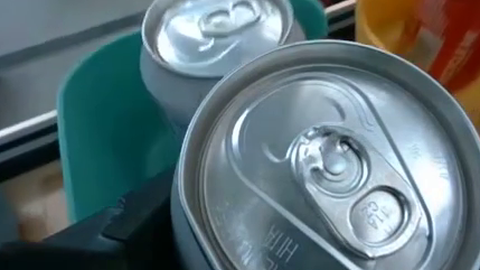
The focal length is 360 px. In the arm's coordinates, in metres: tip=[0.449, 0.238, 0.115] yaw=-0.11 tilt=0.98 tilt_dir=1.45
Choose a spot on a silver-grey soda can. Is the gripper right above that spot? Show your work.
Silver-grey soda can: at (333, 170)
Where the gripper would land: (314, 170)
Offset right in the picture ≈ 0.000 m
Offset up in the picture ≈ -0.017 m
Picture right, in the arm's axes = (cos(yaw), sin(yaw)) = (cos(-0.11), sin(-0.11)) = (0.994, -0.110)
Picture up, in the arm's axes = (-sin(yaw), cos(yaw)) = (0.110, 0.994)
Move = offset right × picture right + offset up × picture up = 0.000 × (0.994, -0.110) + (-0.017) × (0.110, 0.994) = (-0.002, -0.017) m
Goal = tip + move = (0.449, 0.238) + (-0.002, -0.017) = (0.447, 0.221) m
Distance to move = √((-0.002)² + (-0.017)²) = 0.017 m
Lined up (within 0.02 m)? 0.017 < 0.02, so yes
